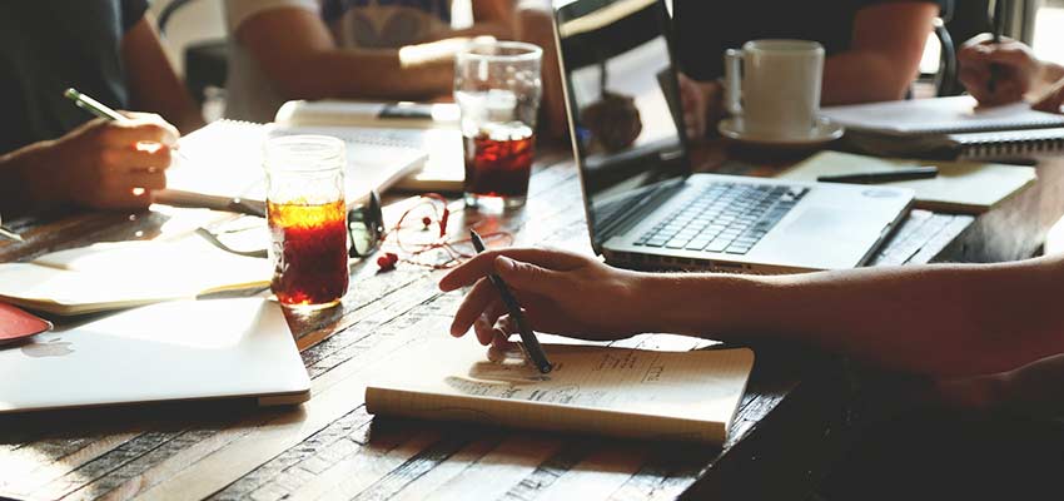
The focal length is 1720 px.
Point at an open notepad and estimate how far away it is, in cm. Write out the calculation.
Location: (572, 390)
Endpoints: (369, 386), (741, 393)
Span in pixels = √((741 - 369)² + (393 - 386)²) = 372 px
Physical span ≈ 20.6 cm
Distance = focal length × physical span / span in pixels = 1720 × 20.6 / 372 = 95.2 cm
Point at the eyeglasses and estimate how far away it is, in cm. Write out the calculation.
Location: (356, 228)
Endpoints: (195, 233), (383, 226)
Span in pixels = √((383 - 195)² + (233 - 226)²) = 188 px
Physical span ≈ 13.5 cm
Distance = focal length × physical span / span in pixels = 1720 × 13.5 / 188 = 123.5 cm
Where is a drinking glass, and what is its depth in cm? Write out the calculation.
Location: (307, 219)
Endpoints: (303, 135), (311, 306)
Span in pixels = √((311 - 303)² + (306 - 135)²) = 171 px
Physical span ≈ 11.0 cm
Distance = focal length × physical span / span in pixels = 1720 × 11.0 / 171 = 110.6 cm
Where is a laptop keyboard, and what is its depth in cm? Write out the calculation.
Location: (724, 218)
Endpoints: (635, 243), (808, 192)
Span in pixels = √((808 - 635)² + (243 - 192)²) = 180 px
Physical span ≈ 13.6 cm
Distance = focal length × physical span / span in pixels = 1720 × 13.6 / 180 = 130.0 cm
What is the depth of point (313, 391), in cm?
98.8
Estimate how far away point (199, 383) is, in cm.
96.6
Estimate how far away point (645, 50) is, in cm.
141.6
